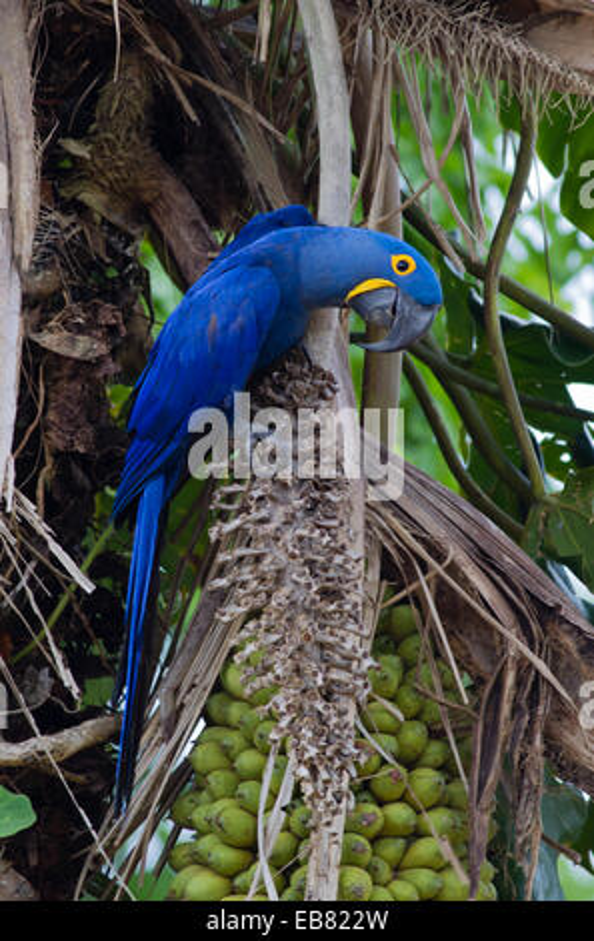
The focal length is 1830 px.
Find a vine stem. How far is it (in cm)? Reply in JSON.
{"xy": [493, 303], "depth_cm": 257.9}
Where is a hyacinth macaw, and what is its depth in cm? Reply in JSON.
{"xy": [221, 369], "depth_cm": 240.6}
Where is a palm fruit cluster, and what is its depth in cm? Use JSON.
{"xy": [381, 793], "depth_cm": 215.4}
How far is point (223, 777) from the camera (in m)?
2.17
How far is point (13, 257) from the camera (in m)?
2.12
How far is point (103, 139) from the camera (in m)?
2.53
